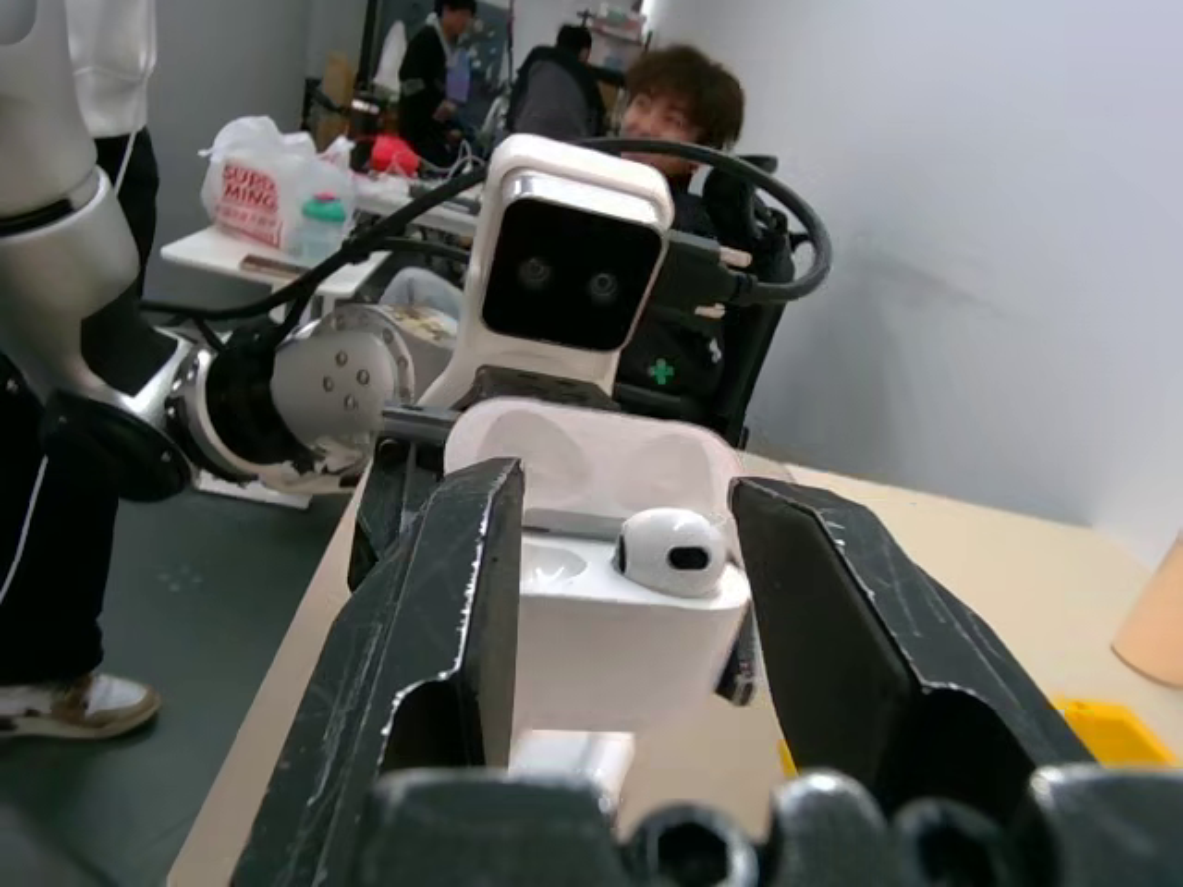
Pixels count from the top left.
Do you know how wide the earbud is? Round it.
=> 2cm
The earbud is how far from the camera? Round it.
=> 12cm
